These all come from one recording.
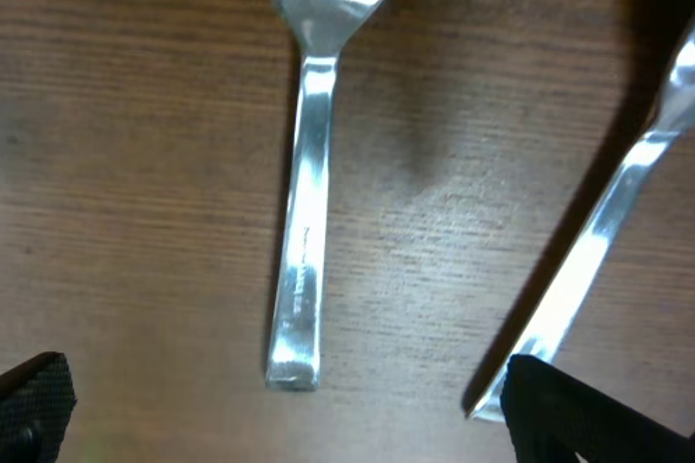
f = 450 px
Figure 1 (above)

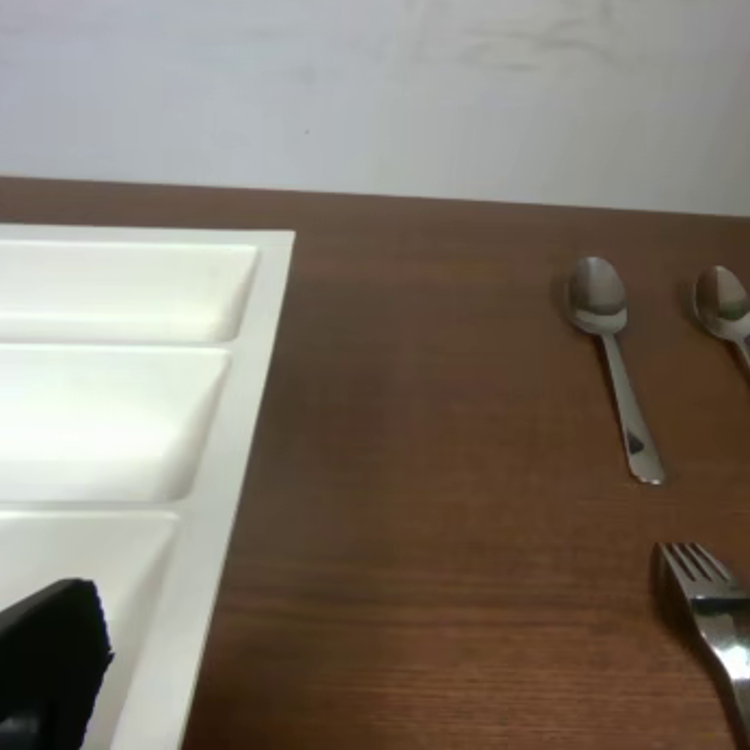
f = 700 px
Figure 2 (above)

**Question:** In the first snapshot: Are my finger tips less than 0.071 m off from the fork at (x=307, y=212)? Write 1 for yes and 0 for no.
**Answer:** 1

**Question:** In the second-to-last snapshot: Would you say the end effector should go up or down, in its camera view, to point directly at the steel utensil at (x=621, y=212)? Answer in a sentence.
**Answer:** The answer is up.

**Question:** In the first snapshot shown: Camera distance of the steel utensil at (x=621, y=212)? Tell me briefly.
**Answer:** Approximately 0.115 m.

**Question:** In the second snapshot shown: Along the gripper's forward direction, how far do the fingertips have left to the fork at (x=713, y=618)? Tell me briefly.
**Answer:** 0.131 m from the fingertips.

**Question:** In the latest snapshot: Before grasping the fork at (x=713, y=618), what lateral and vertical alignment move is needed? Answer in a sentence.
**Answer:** Shift 0.107 m right and 0.131 m down.

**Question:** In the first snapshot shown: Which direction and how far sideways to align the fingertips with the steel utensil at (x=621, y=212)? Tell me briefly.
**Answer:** Roughly 0.087 m right.

